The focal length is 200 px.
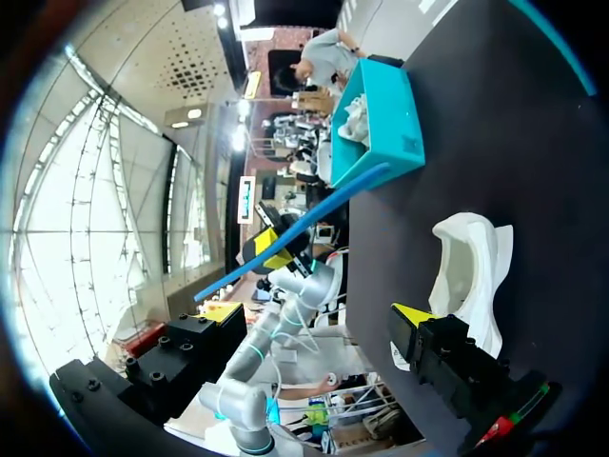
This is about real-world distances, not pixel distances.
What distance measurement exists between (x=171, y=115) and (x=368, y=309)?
23.553 ft

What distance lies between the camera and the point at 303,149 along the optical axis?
16.273 feet

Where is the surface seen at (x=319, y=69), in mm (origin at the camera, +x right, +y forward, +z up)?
(11, 1209, 1317)

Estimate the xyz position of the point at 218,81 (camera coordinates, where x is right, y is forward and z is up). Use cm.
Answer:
(-320.4, 444.9, 492.5)

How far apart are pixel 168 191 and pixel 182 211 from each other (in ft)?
2.674

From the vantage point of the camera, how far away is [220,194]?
6.687 metres

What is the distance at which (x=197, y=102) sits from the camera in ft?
15.036

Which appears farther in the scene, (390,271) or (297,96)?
(297,96)

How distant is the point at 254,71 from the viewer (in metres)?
4.539

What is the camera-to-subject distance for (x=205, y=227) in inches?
252.20

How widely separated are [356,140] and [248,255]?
1.840ft

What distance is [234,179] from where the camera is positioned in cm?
674.9

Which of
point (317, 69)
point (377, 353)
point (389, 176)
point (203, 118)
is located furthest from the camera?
point (203, 118)

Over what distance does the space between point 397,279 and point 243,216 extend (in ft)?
23.035

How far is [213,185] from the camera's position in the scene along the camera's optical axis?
6266 millimetres

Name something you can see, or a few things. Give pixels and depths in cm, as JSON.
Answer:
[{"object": "shoe", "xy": [466, 277], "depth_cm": 23.5}, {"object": "insole", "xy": [294, 231], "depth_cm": 17.9}]

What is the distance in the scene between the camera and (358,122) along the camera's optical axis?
54.6cm

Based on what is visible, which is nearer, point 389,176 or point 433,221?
point 433,221
